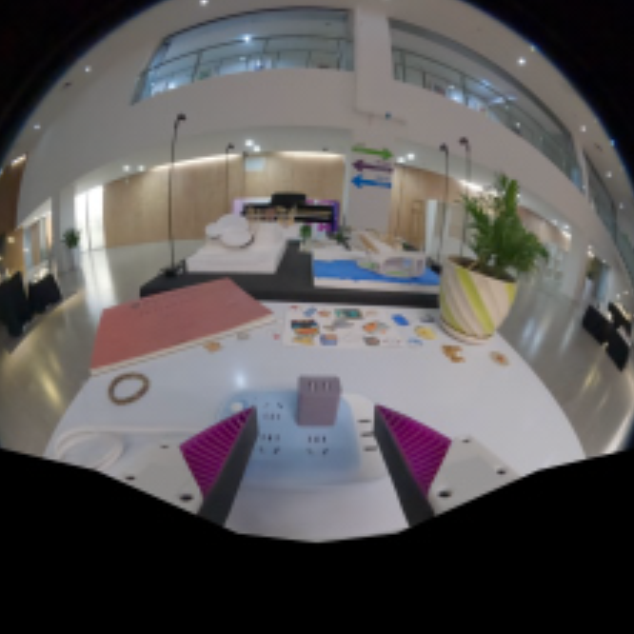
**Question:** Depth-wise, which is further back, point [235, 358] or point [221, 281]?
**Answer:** point [221, 281]

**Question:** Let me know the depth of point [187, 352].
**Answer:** 378 mm

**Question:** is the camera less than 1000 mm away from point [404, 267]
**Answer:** yes

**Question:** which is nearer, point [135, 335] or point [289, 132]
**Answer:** point [135, 335]

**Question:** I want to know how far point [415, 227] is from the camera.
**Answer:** 5086 mm

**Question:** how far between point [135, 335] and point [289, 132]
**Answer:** 3950 mm

